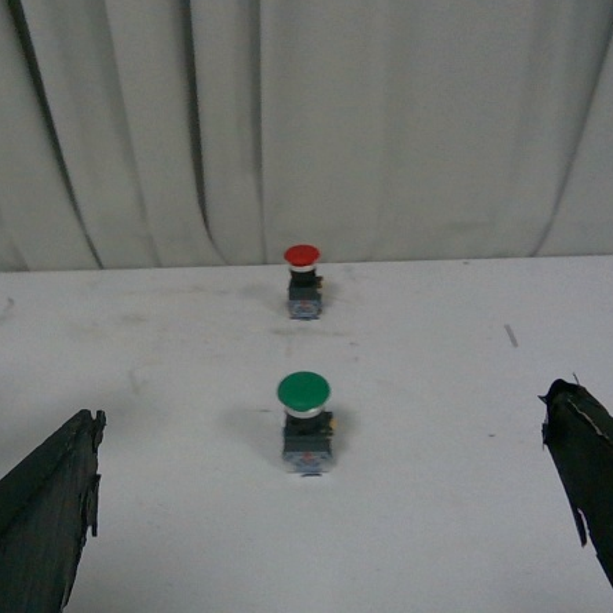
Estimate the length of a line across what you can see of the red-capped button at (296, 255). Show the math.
True size ≈ 3.6 cm
Edges: (284, 255), (318, 255)
Apparent size = 318 - 284 = 34 px
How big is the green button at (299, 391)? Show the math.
True size ≈ 3.7 cm
Edges: (278, 391), (329, 391)
Apparent size = 329 - 278 = 51 px
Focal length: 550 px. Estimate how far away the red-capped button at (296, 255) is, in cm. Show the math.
Depth = focal length * true size / apparent size = 550 * 3.6 / 34 = 58.2 cm
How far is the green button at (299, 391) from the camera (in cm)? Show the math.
Depth = focal length * true size / apparent size = 550 * 3.7 / 51 = 39.9 cm
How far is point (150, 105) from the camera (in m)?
0.60
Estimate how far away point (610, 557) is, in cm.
8.6
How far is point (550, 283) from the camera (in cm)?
61.7
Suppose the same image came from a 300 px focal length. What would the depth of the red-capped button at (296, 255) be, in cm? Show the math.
Depth = focal length * true size / apparent size = 300 * 3.6 / 34 = 31.8 cm
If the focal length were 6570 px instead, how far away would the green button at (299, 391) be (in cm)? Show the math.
Depth = focal length * true size / apparent size = 6570 * 3.7 / 51 = 476.6 cm
